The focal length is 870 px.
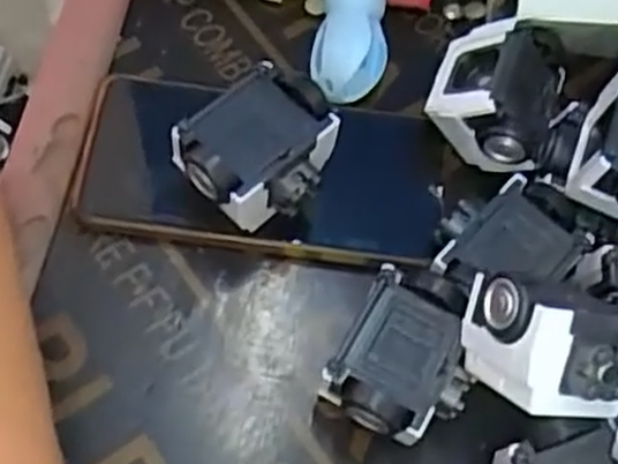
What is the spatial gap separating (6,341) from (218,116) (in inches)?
4.62

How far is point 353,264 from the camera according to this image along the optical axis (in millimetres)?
381

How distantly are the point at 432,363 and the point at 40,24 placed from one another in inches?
18.75

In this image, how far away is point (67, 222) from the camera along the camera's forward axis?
1.239ft

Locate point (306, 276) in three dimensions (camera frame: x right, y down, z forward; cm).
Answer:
(-0.1, 2.0, 38.5)

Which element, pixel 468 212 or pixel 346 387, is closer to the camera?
pixel 346 387

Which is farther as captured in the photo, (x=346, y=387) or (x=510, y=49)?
(x=510, y=49)

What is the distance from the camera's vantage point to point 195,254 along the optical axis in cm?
38.4

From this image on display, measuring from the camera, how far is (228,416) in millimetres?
352

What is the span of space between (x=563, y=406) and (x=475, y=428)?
2.27 inches

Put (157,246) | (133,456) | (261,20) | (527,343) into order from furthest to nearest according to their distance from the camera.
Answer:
(261,20)
(157,246)
(133,456)
(527,343)

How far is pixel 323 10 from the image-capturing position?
442mm

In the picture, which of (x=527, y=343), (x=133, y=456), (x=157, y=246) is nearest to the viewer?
(x=527, y=343)

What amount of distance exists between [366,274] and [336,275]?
13 mm

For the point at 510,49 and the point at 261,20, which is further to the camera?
the point at 261,20

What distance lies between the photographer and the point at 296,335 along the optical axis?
37.1 centimetres

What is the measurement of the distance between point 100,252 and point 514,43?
0.204 m

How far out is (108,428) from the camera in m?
0.346

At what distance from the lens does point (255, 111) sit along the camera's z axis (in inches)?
13.98

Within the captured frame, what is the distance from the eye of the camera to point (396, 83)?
17.03 inches

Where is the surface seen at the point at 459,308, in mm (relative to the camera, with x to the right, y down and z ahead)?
(58, 30, 336)

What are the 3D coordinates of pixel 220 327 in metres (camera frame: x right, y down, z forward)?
(-0.037, 0.040, 0.369)
